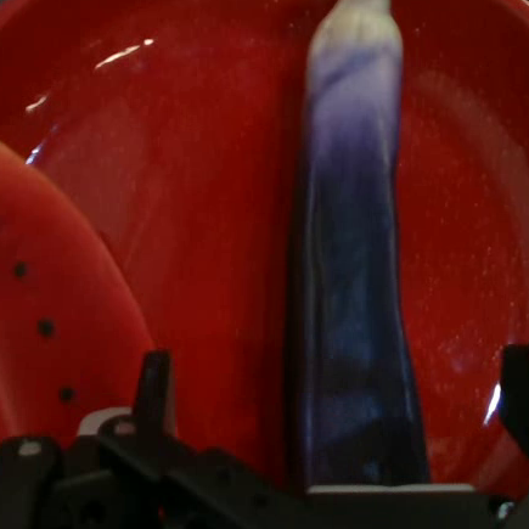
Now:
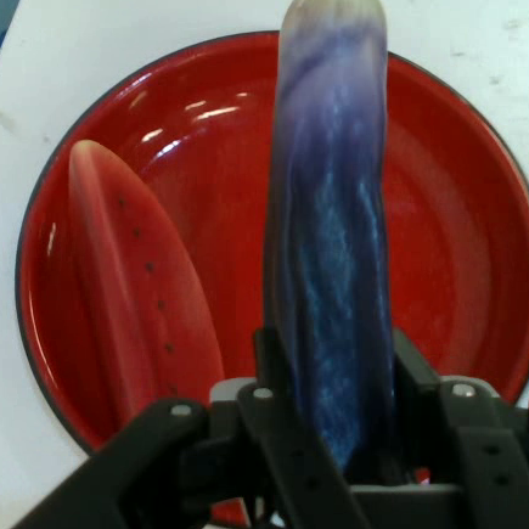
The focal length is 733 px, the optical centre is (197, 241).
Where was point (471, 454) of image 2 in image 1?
on the gripper
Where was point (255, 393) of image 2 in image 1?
on the gripper
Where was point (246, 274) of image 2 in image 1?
[205, 290]
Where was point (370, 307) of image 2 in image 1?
moved
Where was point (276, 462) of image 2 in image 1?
on the gripper
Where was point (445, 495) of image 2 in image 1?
on the gripper
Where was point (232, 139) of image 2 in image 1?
[179, 81]
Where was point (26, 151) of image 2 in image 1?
out of view
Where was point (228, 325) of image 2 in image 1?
[181, 369]
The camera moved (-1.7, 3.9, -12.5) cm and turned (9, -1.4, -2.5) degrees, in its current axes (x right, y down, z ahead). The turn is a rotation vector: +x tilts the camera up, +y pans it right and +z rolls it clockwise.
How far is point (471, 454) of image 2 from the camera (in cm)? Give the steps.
Same point in image 1: it moves with the camera, so can't triangulate
Depth ~ 10.8 cm
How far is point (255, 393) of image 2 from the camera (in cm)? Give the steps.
Same point in image 1: it moves with the camera, so can't triangulate
Depth ~ 13.3 cm
